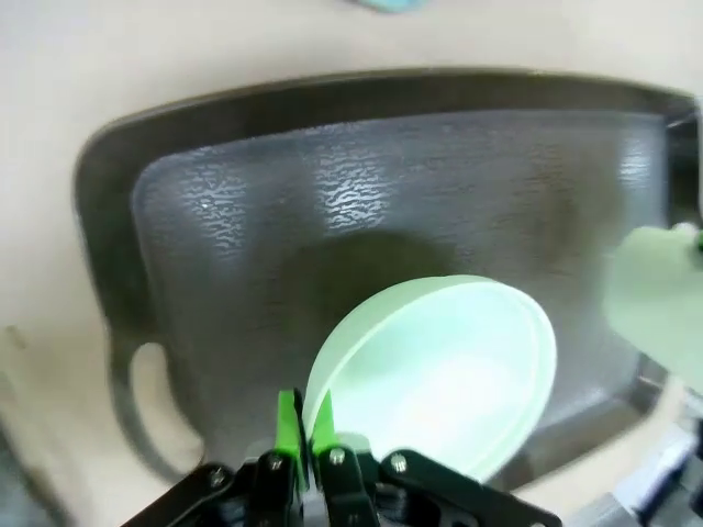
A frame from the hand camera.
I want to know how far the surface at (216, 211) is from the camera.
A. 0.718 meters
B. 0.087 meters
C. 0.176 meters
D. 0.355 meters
C
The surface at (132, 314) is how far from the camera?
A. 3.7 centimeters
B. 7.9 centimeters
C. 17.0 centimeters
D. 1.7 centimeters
C
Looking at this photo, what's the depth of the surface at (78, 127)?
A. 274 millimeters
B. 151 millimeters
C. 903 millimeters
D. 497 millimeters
B
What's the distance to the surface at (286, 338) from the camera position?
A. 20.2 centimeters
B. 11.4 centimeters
A
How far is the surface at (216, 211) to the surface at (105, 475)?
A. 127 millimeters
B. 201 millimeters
B
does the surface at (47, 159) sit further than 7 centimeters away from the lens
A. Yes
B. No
A
